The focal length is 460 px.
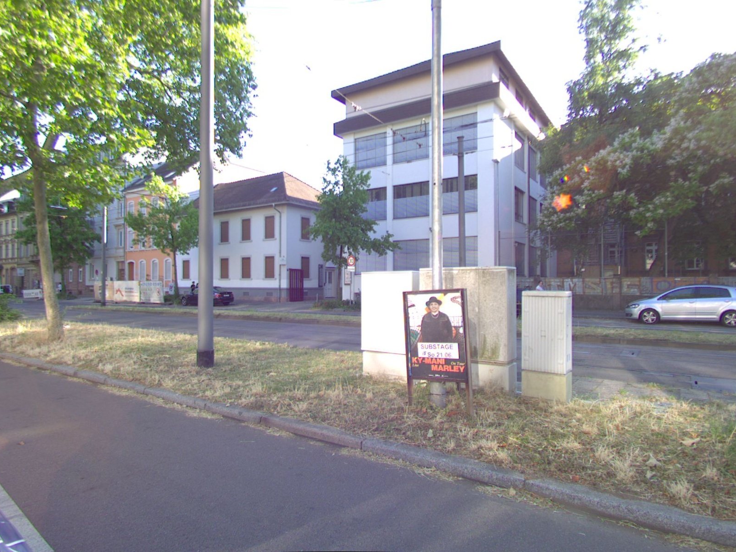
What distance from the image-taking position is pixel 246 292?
38892 millimetres

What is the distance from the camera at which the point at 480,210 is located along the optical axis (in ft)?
92.5

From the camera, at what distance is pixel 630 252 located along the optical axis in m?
40.7

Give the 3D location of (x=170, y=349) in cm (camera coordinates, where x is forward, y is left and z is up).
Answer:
(870, 383, -138)

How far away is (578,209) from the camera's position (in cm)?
2430

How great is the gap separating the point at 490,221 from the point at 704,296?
11783 mm

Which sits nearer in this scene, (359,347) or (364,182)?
(359,347)

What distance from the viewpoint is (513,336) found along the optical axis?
17.6ft

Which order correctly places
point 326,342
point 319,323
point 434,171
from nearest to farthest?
point 434,171 < point 326,342 < point 319,323

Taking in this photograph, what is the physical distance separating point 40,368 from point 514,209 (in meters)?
28.9

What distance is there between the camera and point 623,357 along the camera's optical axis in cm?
1001

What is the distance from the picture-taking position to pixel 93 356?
25.8 feet

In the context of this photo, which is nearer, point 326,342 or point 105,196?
point 105,196

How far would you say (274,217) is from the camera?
122 ft

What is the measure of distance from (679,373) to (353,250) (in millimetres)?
21324

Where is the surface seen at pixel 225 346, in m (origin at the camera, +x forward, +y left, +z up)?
(9.37, 2.97, -1.42)

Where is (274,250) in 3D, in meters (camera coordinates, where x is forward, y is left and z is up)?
(37.24, 7.66, 2.03)

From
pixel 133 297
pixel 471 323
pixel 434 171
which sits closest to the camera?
pixel 471 323

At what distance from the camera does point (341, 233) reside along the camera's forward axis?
2663 cm

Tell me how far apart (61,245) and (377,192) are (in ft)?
116

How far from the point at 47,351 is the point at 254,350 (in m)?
4.03

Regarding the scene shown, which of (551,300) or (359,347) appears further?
(359,347)

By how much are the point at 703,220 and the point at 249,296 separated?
32.6 m
